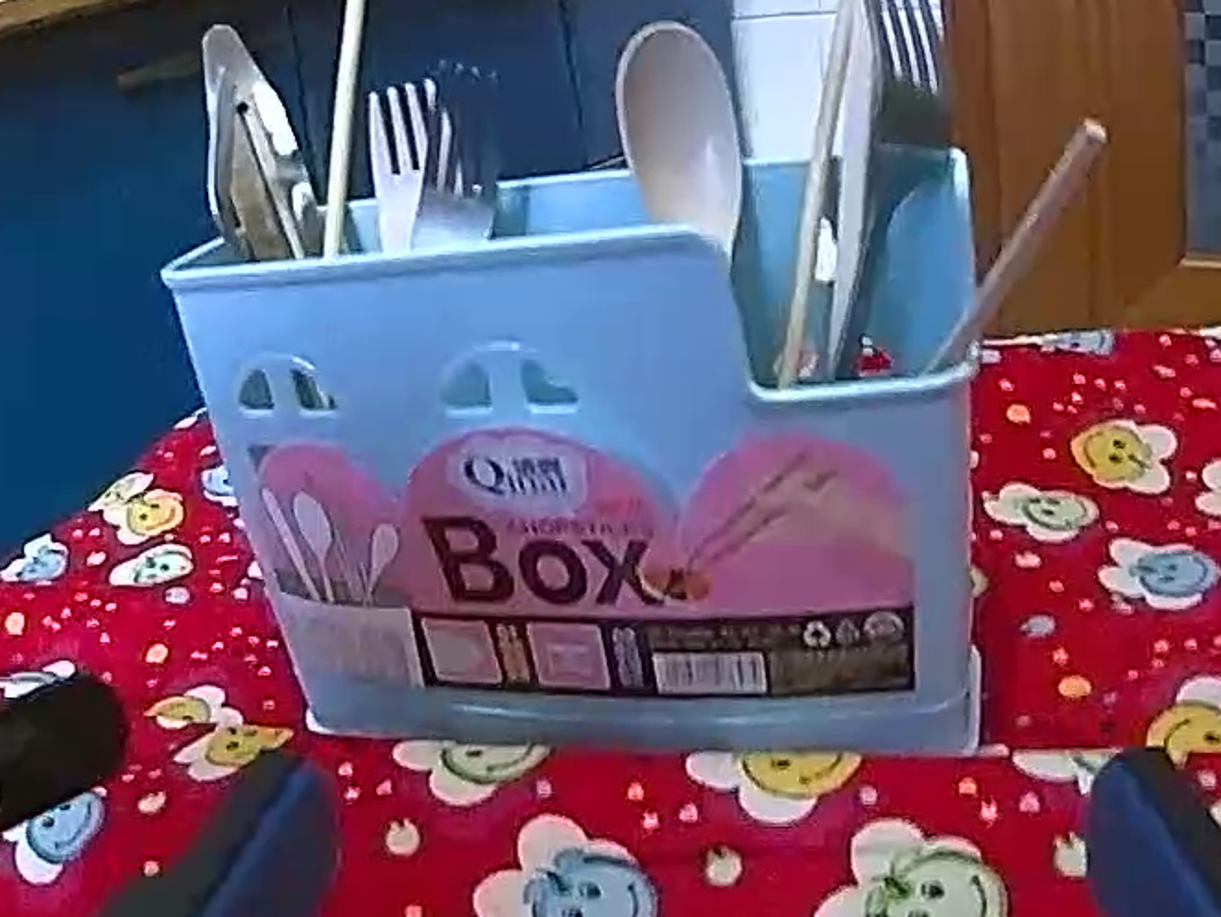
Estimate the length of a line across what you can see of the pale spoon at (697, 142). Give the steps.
Real size: about 2.8 cm
Edge pixels: (625, 153), (738, 137)
Apparent size = sqrt((738 - 625)^2 + (153 - 137)^2) = 114 px
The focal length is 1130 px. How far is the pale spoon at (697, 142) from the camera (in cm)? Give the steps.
Depth = focal length * real size / apparent size = 1130 * 2.8 / 114 = 27.8 cm
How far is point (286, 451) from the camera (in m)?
0.264
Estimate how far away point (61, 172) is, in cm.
64.9
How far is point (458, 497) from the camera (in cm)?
24.8
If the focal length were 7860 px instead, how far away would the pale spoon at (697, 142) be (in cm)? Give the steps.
Depth = focal length * real size / apparent size = 7860 * 2.8 / 114 = 193.1 cm
